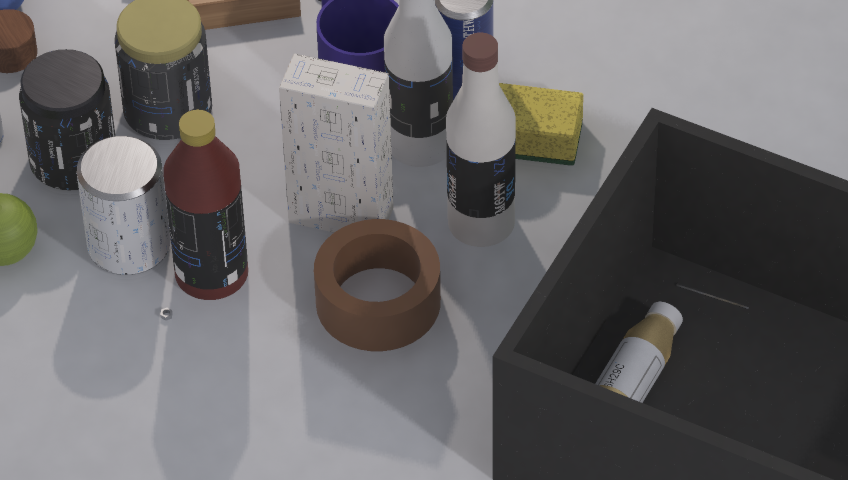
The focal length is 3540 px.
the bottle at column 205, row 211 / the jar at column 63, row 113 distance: 0.18m
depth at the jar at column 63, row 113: 3.11m
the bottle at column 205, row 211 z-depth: 3.02m
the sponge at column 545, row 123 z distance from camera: 3.18m
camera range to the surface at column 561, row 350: 2.99m
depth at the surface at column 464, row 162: 3.06m
